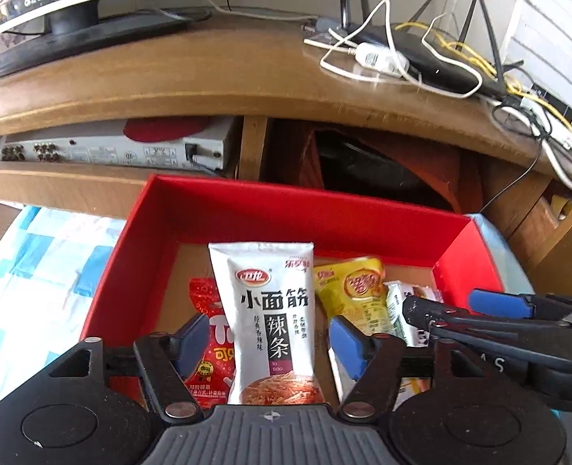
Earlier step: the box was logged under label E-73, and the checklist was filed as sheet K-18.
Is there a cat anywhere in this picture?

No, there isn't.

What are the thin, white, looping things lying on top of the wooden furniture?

They are white electrical cables.

how far the wooden TV cabinet near (192, 80) from the white spicy-strip packet near (273, 322)

18.7 centimeters

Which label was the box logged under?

E-73

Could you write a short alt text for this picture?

A black gripper with blue pads reaches toward packaged snacks in an open red box in front of a wooden stand.

